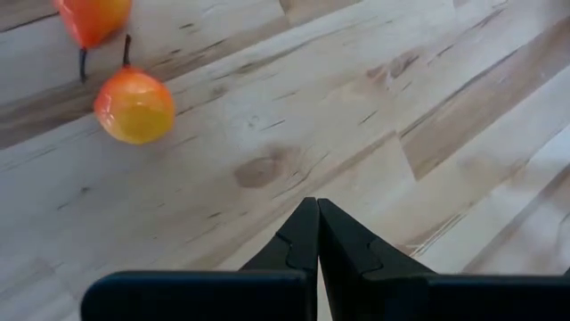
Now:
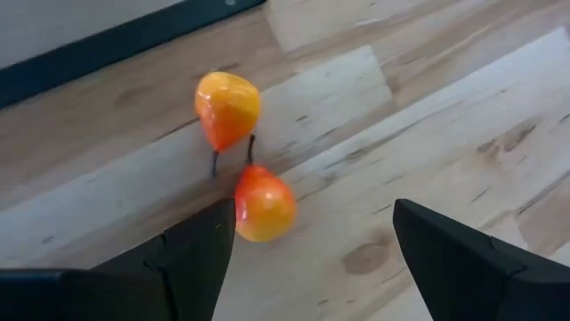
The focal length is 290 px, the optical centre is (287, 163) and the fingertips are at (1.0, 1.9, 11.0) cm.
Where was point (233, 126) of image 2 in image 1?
[97, 17]
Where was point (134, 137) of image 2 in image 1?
out of view
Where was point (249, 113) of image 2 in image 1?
[114, 3]
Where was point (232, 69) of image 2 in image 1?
out of view
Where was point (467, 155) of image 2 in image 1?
[356, 78]
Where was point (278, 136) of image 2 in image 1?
[159, 43]
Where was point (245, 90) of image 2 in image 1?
out of view
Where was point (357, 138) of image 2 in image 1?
[248, 52]
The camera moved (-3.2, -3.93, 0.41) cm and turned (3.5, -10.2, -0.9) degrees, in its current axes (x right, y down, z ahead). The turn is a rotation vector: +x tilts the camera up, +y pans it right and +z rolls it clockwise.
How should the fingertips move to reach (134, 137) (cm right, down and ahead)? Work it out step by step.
In image 1: out of view, so can't triangulate
Depth by eye ≈ 14.2 cm
Right of the camera = (x - centre x) × depth / focal length = (134 - 287) × 14.2 / 290 = -7.5 cm
Down from the camera = (y - centre y) × depth / focal length = (137 - 163) × 14.2 / 290 = -1.3 cm
From the fingertips = (right, down, depth) - fingertips = (-7.5, -1.3, 14.2) - (1.0, 1.9, 11.0) = (-8.5, -3.2, 3.2) cm
Between the fingers? no
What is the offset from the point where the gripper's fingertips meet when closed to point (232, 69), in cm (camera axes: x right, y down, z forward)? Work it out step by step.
In image 1: out of view, so can't triangulate
Depth by eye ≈ 15.1 cm
Right of the camera = (x - centre x) × depth / focal length = (232 - 287) × 15.1 / 290 = -2.9 cm
Down from the camera = (y - centre y) × depth / focal length = (69 - 163) × 15.1 / 290 = -4.9 cm
From the fingertips = (right, down, depth) - fingertips = (-2.9, -4.9, 15.1) - (1.0, 1.9, 11.0) = (-3.9, -6.8, 4.1) cm
Between the fingers? no
